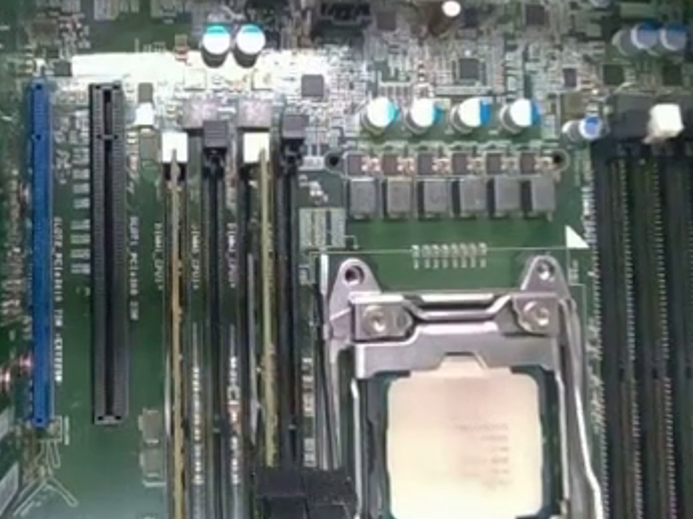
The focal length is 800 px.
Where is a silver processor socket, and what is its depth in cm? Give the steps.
Position in the image: (465, 439)
Endpoints: (329, 422), (584, 413)
Size in pixels = √((584 − 329)² + (422 − 413)²) = 255 px
Real size ≈ 7.3 cm
Depth = focal length × real size / size in pixels = 800 × 7.3 / 255 = 22.9 cm
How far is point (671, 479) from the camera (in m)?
0.226
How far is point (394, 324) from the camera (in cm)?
22.0
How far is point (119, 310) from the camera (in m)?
0.216
